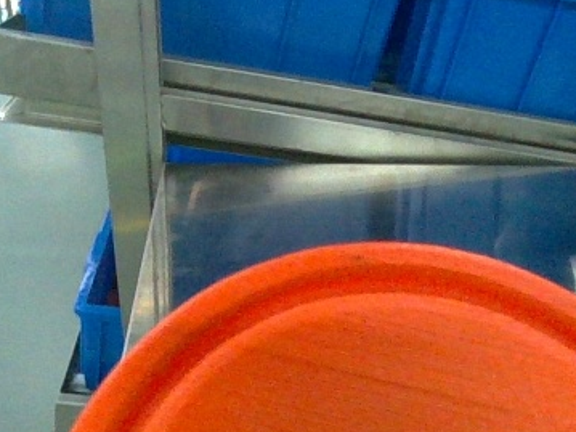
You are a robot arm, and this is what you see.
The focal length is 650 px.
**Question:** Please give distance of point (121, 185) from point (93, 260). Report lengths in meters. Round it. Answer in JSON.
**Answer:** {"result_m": 0.35}

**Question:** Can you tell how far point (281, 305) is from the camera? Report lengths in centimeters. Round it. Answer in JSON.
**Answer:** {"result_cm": 8}

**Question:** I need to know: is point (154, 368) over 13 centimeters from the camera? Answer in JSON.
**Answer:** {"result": false}

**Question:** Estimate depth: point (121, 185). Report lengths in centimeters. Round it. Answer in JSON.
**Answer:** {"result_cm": 72}

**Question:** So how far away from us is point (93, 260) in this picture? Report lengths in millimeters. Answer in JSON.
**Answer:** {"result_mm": 1034}

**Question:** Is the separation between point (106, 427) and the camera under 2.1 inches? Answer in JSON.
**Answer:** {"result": false}

